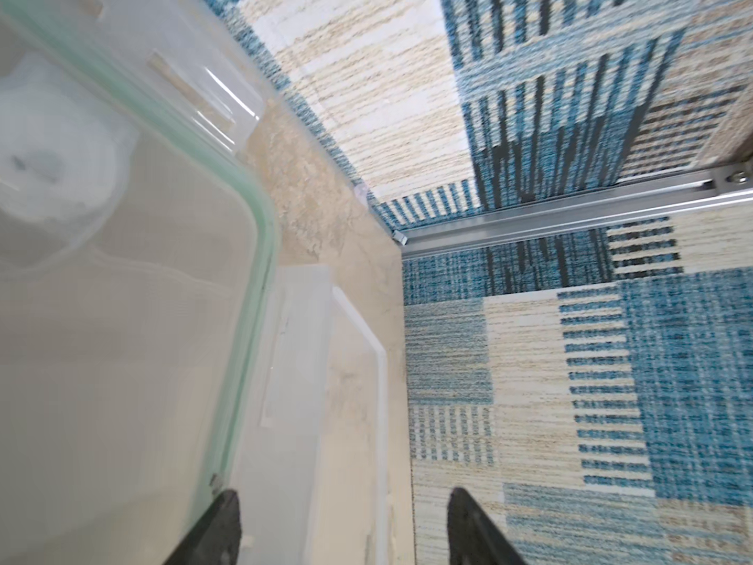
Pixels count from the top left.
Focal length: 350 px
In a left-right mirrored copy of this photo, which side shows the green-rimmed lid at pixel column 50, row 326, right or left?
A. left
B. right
B
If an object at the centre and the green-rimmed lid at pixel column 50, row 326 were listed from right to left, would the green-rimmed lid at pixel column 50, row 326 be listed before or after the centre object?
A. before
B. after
B
